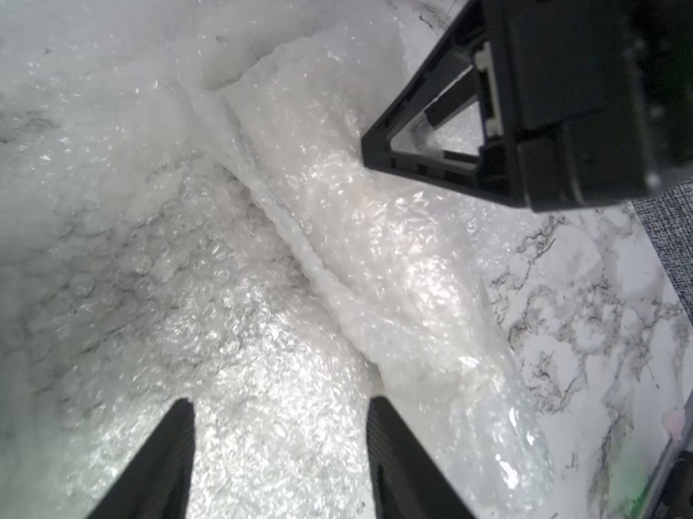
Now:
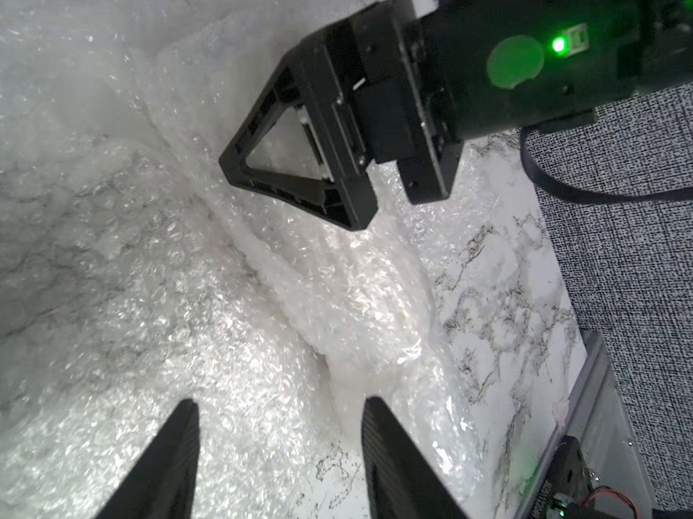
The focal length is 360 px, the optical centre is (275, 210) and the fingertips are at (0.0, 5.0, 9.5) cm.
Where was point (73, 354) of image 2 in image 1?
[138, 367]
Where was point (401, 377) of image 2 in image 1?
[458, 386]
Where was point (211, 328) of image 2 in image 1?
[258, 340]
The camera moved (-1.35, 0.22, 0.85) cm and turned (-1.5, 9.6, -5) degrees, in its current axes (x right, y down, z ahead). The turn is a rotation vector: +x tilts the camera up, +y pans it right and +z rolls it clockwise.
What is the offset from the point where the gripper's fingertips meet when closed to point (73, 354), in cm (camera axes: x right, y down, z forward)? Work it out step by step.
In image 1: (138, 367)
Lens distortion: small
With the camera's turn undone = (138, 367) rotated by (1.5, -9.6, 5) degrees = (51, 353)
Shift in x = 51 − 73 = -22 px
Pixels from centre = 51 − 275 = -224 px
Depth = (focal length × move right − pixels from centre × move ahead) ÷ shift = (360 × (-1.35) − (-224) × 0.85) ÷ (-22) = (-486 − (-190.4)) ÷ (-22) = -295.6 ÷ (-22) = 13.4 cm
Right of the camera ≈ -7.5 cm
Down from the camera ≈ 5.1 cm
Offset = (right, down, depth) − fingertips = (-7.5, 5.1, 13.4) − (0.0, 5.0, 9.5) = (-7.5, 0.1, 3.9) cm
Between the fingers? no
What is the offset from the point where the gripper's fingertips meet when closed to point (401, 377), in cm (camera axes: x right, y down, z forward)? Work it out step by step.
In image 1: (458, 386)
Lens distortion: small
With the camera's turn undone = (458, 386) rotated by (1.5, -9.6, 5) degrees = (372, 376)
Shift in x = 372 − 401 = -29 px
Pixels from centre = 372 − 275 = 97 px
Depth = (focal length × move right − pixels from centre × move ahead) ÷ shift = (360 × (-1.35) − 97 × 0.85) ÷ (-29) = (-486 − 82.45) ÷ (-29) = -568.45 ÷ (-29) = 19.6 cm
Right of the camera ≈ 6.8 cm
Down from the camera ≈ 8.5 cm
Offset = (right, down, depth) − fingertips = (6.8, 8.5, 19.6) − (0.0, 5.0, 9.5) = (6.8, 3.5, 10.1) cm
Between the fingers? no
